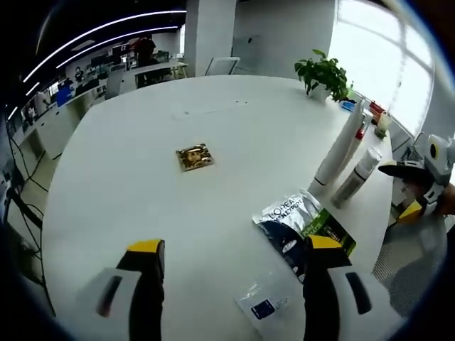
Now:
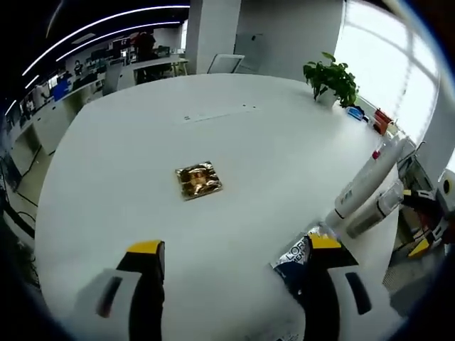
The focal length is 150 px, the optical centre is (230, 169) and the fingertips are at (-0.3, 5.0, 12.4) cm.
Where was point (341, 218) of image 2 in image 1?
[322, 185]
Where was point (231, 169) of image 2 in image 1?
[224, 152]
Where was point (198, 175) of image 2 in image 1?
[194, 153]
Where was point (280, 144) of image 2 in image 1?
[269, 131]
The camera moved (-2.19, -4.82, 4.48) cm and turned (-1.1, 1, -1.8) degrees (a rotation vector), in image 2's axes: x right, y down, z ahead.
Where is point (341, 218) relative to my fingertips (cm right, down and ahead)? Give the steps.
Same point in image 1: (322, 185)
Lens distortion: too large to triangulate
Depth ≈ 17.7 cm
Right of the camera ≈ 17.3 cm
Down from the camera ≈ 7.6 cm
Offset = (right, down, depth) − fingertips = (17.3, 7.6, 17.7) − (-0.3, 5.0, 12.4) = (17.6, 2.6, 5.3) cm
Is that point where the fingertips would close? no
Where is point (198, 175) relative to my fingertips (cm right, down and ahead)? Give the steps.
Same point in image 1: (194, 153)
Lens distortion: small
Corrected for the turn = (194, 153) rotated by (1.1, -1, 1.8) degrees = (192, 149)
Shift in y = 149 − 175 = -26 px
Pixels from centre = 149 − 169 = -20 px
Depth = (focal length × move down − pixels from centre × move ahead) / shift = (150 × (-4.82) − (-20) × 4.48) / (-26) = (-723 − (-89.6)) / (-26) = -633.4 / (-26) = 24.4 cm
Right of the camera = (x − centre x) × depth / focal length = (198 − 230) × 24.4 / 150 = -5.2 cm
Down from the camera = (y − centre y) × depth / focal length = (175 − 169) × 24.4 / 150 = 1.0 cm
Offset = (right, down, depth) − fingertips = (-5.2, 1.0, 24.4) − (-0.3, 5.0, 12.4) = (-4.9, -4.0, 12.0) cm
Is that point where the fingertips would close? no
